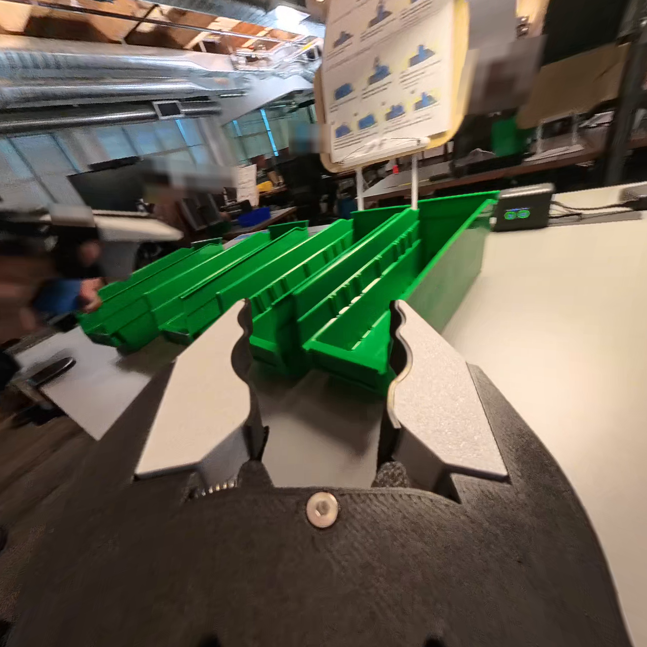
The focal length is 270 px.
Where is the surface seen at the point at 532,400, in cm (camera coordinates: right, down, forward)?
(16.3, 6.0, 21.1)

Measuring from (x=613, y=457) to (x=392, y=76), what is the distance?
71.1 centimetres

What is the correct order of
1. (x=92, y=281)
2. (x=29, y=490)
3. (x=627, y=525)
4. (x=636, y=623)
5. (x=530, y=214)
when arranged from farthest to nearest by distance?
(x=29, y=490) > (x=530, y=214) > (x=92, y=281) > (x=627, y=525) > (x=636, y=623)

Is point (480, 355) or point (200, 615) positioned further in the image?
point (480, 355)

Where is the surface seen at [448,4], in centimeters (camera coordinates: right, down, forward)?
(22.0, -56.2, 47.7)

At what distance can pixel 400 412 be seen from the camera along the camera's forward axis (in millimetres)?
74

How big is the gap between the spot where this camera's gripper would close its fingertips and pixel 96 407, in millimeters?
397

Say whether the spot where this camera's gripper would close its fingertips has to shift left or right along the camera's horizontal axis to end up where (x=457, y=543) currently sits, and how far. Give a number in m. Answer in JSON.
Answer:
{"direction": "right", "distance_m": 0.025}

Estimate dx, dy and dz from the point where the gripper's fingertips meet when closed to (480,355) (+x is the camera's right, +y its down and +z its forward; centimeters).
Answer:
(15.3, 4.6, 10.9)

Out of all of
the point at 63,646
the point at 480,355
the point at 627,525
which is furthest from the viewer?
the point at 480,355

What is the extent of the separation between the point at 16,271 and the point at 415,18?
0.741 m

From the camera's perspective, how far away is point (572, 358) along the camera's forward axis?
0.760 ft

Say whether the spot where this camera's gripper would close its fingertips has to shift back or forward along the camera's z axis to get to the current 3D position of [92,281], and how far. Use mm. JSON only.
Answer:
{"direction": "forward", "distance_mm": 147}

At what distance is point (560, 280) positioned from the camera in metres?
0.321

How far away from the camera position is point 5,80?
350.5cm

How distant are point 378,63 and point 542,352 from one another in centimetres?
65.9

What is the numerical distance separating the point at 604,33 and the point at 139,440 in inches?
77.31

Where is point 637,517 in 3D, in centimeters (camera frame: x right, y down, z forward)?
(16.6, 10.2, 14.3)

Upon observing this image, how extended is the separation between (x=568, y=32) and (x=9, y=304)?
195.4cm

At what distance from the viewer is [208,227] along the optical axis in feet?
7.440

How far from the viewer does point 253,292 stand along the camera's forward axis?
338 mm

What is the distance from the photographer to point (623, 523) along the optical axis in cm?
14.2

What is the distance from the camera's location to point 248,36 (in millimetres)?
4679

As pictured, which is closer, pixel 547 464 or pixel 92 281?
pixel 547 464

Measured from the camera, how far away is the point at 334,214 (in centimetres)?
462.9

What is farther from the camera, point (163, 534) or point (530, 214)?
point (530, 214)

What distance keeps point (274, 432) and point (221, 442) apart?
0.203 metres
